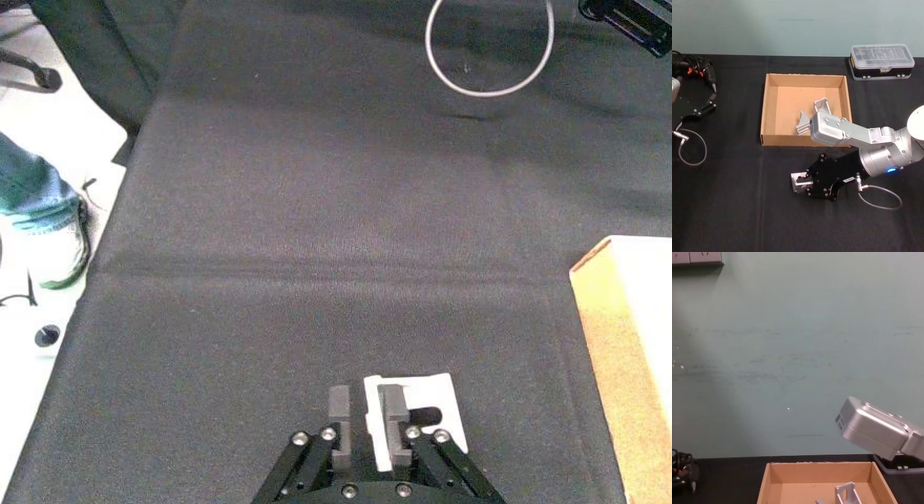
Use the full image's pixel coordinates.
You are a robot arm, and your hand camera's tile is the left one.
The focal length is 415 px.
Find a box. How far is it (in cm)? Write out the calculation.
Pixel: (630, 348)
Opposite edges: (620, 236), (620, 472)
Size in pixels = 472 - 236 = 236 px
Real size ≈ 11.3 cm
Depth = focal length × real size / size in pixels = 415 × 11.3 / 236 = 19.9 cm
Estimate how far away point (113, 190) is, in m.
1.119
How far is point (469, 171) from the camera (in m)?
0.275
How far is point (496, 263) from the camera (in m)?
0.243
